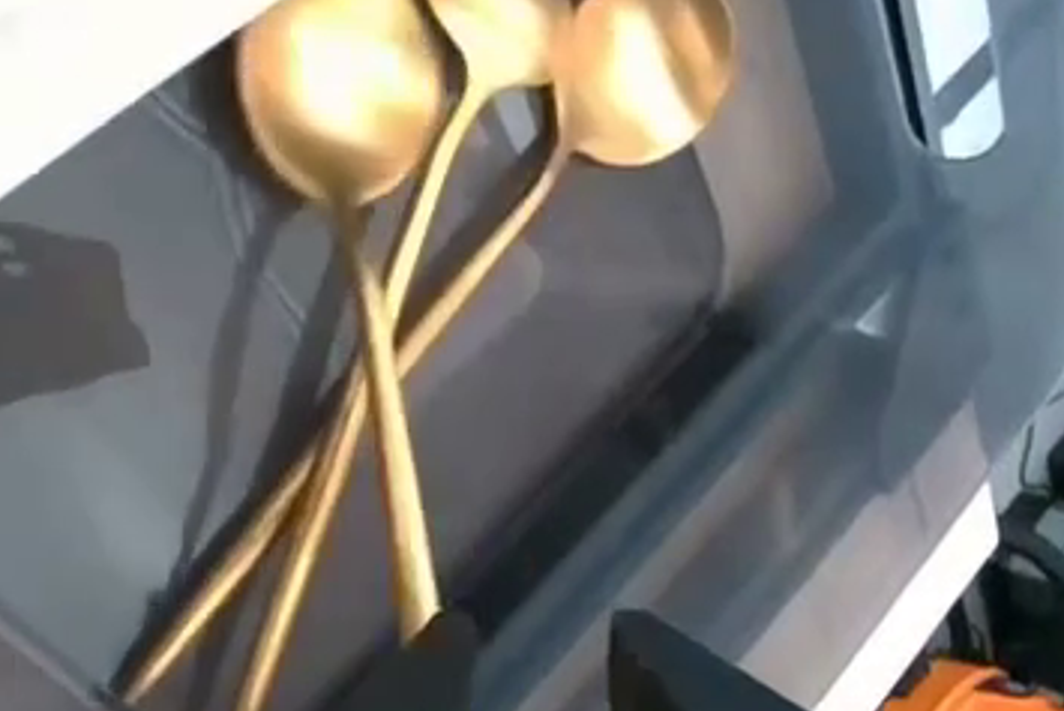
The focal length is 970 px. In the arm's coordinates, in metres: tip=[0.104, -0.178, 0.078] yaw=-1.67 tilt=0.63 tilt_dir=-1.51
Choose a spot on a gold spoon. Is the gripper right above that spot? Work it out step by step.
Gold spoon: at (645, 64)
Spot straight below the gripper: (244, 476)
Gap right in the image ≈ 0.082 m
Gap up in the image ≈ 0.075 m
Image right, in the arm's axes = (cos(yaw), sin(yaw)) = (cos(-1.67), sin(-1.67)) = (-0.099, -0.995)
Image up, in the arm's axes = (-sin(yaw), cos(yaw)) = (0.995, -0.099)
Move = gap right × image right + gap up × image up = 0.082 × (-0.099, -0.995) + 0.075 × (0.995, -0.099) = (0.067, -0.089) m
New position = tip + move = (0.104, -0.178) + (0.067, -0.089) = (0.171, -0.267) m
Distance to move = √(0.067² + (-0.089)²) = 0.111 m
Lined up (within 0.02 m)? 0.111 ≥ 0.02, so no
